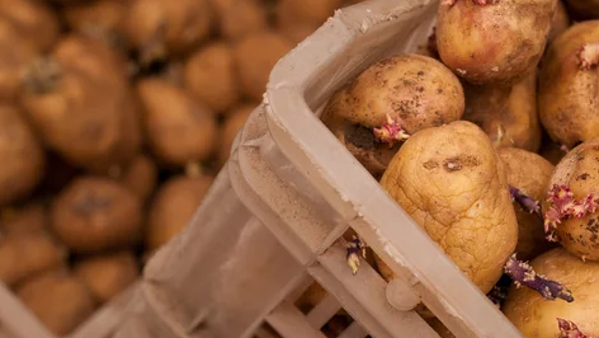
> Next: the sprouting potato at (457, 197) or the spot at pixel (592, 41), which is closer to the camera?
the sprouting potato at (457, 197)
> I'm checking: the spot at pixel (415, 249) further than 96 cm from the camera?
no
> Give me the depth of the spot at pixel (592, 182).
63.3 cm
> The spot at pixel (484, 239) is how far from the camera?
61.0 cm
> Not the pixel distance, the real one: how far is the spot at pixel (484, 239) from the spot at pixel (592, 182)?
6.3 cm
